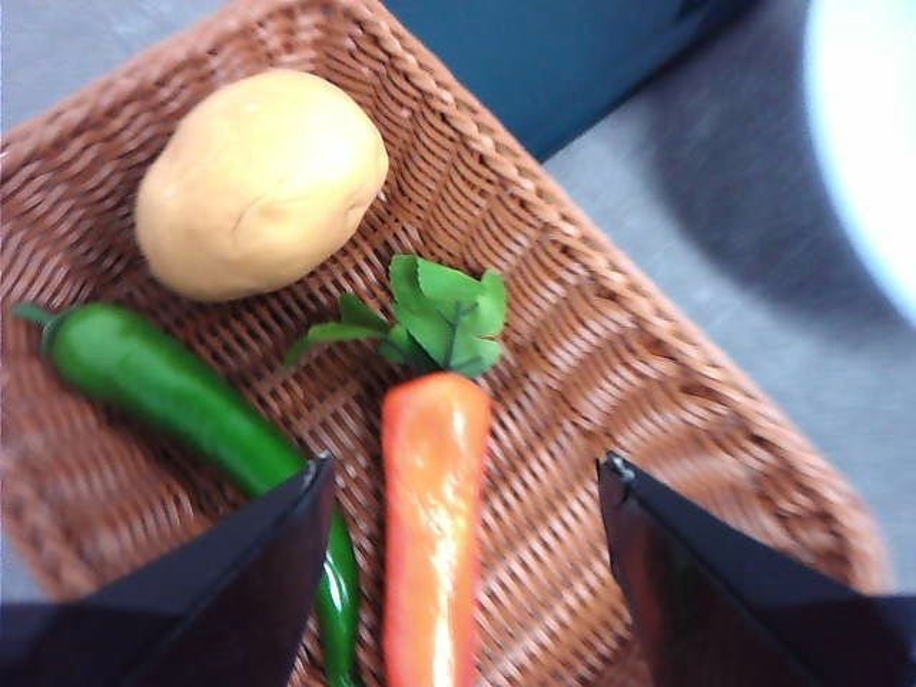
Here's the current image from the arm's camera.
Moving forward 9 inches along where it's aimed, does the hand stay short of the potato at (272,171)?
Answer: no
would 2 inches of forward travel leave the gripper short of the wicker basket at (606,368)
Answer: yes
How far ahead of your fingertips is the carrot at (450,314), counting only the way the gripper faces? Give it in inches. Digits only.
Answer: 4.0
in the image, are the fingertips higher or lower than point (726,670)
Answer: higher
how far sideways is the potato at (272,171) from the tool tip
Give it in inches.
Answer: 2.5 to the left
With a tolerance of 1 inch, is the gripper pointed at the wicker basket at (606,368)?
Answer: no
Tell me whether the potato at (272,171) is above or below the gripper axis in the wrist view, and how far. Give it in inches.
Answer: 2.0 up
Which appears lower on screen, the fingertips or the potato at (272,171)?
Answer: the fingertips
